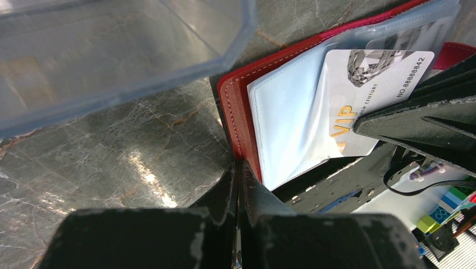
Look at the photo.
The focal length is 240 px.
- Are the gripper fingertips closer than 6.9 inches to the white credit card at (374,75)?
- yes
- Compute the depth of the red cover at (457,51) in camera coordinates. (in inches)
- 6.4 inches
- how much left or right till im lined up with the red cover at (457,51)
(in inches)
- right 5.8 inches
